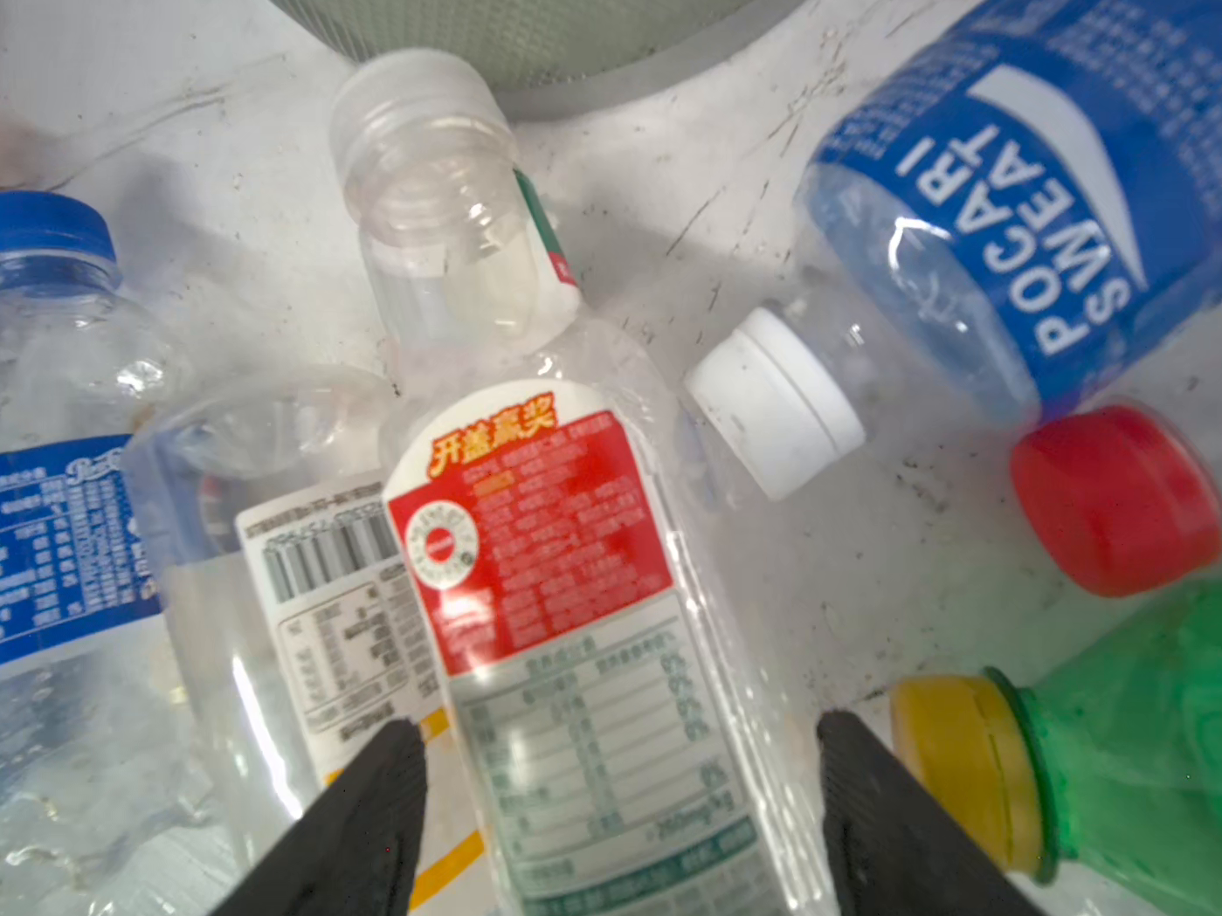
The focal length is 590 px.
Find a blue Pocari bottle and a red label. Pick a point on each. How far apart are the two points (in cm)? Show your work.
Blue Pocari bottle: pixel (1057, 188), depth ≈ 8.2 cm
Red label: pixel (528, 529), depth ≈ 9.2 cm
Offset in the image plane ≈ 8.8 cm
Depth offset = 9.2 - 8.2 = 1.0 cm
Total distance = √(offset in the image plane² + depth offset²) = √(8.8² + 1.0²) = 8.9 cm
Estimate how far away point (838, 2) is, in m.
0.148
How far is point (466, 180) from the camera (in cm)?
12.6
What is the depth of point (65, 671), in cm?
12.3
